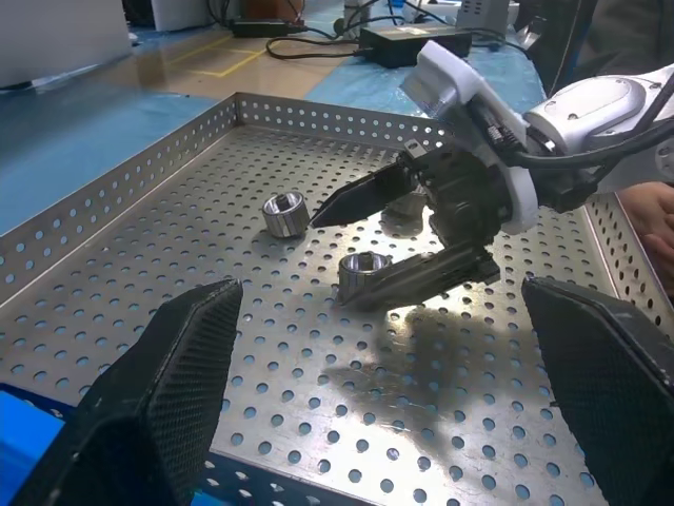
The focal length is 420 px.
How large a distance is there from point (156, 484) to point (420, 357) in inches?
7.55

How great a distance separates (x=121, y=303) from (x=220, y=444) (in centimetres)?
12.5

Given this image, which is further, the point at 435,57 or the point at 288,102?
the point at 288,102

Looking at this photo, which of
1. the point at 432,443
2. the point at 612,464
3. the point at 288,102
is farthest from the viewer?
the point at 288,102

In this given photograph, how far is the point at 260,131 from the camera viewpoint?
1.621 feet

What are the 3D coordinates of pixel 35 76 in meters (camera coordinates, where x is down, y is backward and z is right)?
(-0.259, -0.586, -0.441)

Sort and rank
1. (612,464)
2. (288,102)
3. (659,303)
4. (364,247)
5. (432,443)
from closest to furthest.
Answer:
(612,464) < (432,443) < (659,303) < (364,247) < (288,102)

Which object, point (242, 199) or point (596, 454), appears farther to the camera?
point (242, 199)

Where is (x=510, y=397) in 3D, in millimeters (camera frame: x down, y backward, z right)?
(76, -217, 91)

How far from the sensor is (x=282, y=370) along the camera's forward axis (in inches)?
8.95

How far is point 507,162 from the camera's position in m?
0.20

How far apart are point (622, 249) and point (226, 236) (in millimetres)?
298

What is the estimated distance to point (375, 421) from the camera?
205mm

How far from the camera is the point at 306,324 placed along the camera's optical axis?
0.838 ft

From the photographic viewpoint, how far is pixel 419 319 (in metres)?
0.26

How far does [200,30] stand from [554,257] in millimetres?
915

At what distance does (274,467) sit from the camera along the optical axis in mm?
185

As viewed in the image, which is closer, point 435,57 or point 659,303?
point 435,57

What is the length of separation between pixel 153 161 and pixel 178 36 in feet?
2.09

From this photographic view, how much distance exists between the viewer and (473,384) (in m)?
0.22

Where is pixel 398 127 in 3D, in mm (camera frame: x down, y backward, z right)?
(-143, -461, 67)

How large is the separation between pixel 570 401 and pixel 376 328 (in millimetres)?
174

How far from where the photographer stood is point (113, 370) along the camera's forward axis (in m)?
0.07
